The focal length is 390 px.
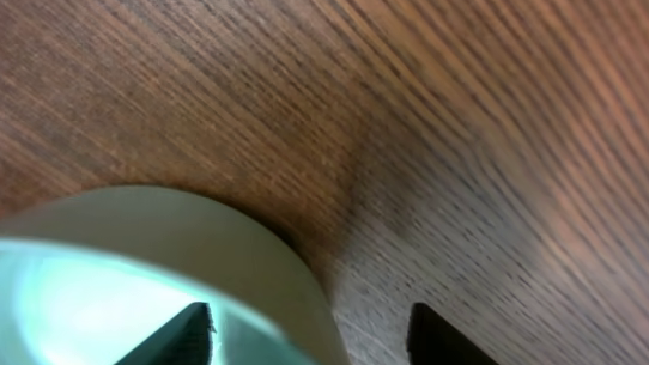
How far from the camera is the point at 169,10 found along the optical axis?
0.276ft

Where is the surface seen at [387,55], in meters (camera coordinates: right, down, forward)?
(0.014, -0.028, 0.088)

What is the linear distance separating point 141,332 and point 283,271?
0.218ft

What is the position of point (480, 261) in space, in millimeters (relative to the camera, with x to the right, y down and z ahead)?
(44, 22, 110)

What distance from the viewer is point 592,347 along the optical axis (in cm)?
12.3

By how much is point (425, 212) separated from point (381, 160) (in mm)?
19

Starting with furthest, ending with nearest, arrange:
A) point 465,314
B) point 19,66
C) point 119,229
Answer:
point 465,314
point 19,66
point 119,229

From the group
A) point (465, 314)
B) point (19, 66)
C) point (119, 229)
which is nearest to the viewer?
point (119, 229)

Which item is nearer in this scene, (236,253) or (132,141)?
(236,253)

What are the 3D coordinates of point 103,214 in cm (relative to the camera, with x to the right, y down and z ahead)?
(-4.0, 0.6, 6.8)

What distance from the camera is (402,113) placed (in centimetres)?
9.3

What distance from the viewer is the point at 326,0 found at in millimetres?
83

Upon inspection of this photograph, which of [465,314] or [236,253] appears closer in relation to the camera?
[236,253]

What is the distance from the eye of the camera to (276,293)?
6.9 centimetres

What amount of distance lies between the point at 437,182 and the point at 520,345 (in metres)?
0.065

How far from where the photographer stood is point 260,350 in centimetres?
11.4

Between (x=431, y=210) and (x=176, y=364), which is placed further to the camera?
(x=431, y=210)

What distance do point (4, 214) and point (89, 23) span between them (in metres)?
0.061

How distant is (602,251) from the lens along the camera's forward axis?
0.357ft

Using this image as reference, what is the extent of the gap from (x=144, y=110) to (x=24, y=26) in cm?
3.1

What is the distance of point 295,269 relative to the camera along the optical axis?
95 millimetres

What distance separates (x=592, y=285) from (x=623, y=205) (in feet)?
0.085

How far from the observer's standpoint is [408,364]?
12.6cm
